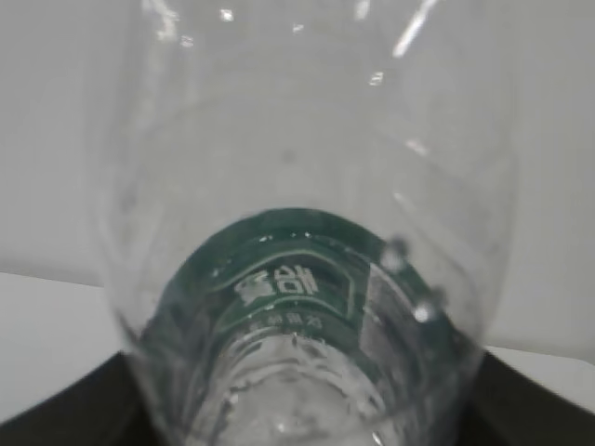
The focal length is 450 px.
distance from camera to pixel (162, 70) (centimetres)?

37.1 cm

Find the distance between pixel (422, 386) and pixel (576, 344). In centimetres, please.

49.3 cm

Between pixel (422, 386) and pixel (538, 116), what's closest to the camera?

pixel (422, 386)

closer one? pixel (576, 344) / pixel (98, 98)

pixel (98, 98)

For this image, determine the depth of pixel (88, 36). In centimetres, please.

36.2 cm

Checking: how far is pixel (153, 160) from my camera right now (centimetres)?

40.0 cm

